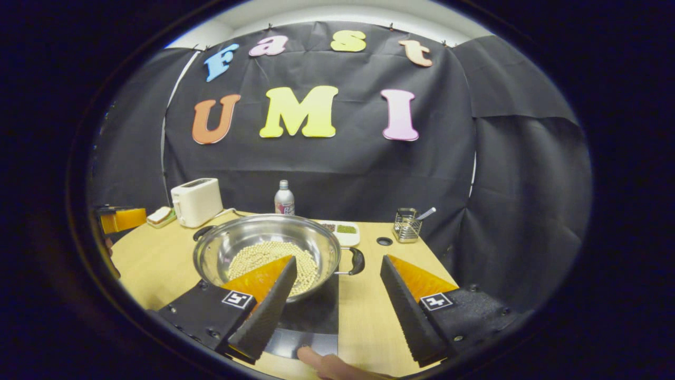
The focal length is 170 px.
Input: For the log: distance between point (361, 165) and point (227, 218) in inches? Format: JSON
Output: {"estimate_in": 25.3}
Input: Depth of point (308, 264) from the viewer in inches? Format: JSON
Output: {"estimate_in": 12.6}
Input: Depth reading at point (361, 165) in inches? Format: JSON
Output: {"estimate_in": 29.2}
